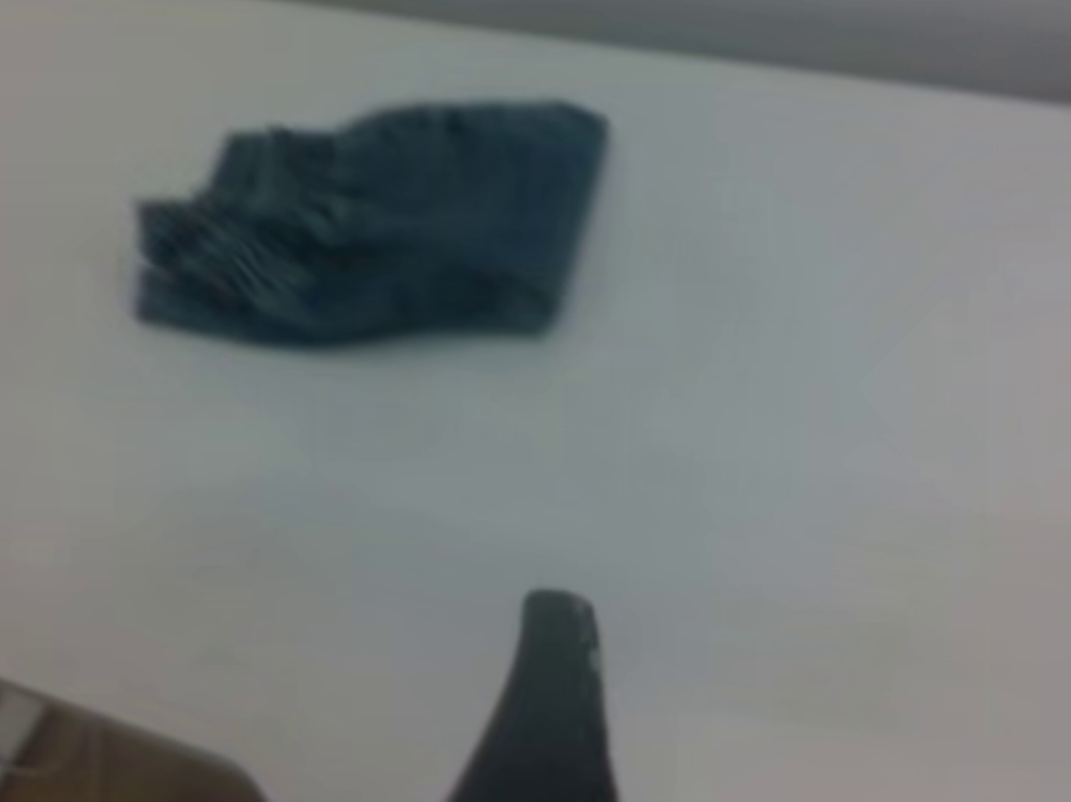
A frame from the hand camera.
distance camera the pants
70.1cm
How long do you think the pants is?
28.3cm
